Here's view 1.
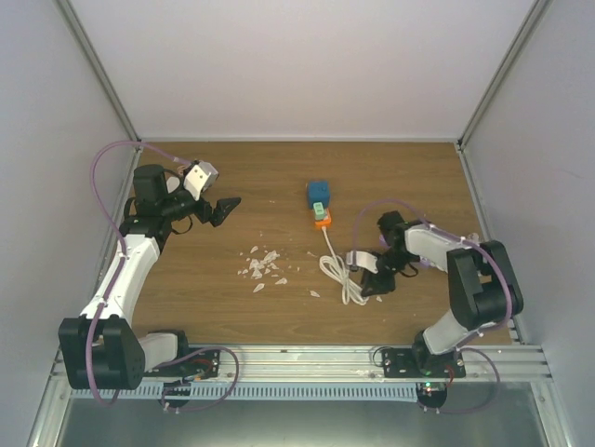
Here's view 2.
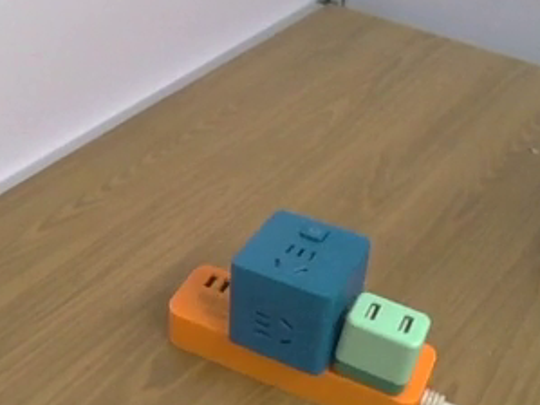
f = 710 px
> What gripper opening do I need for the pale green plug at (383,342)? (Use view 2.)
41 millimeters.
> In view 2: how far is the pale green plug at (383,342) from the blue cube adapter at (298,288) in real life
55 millimeters.
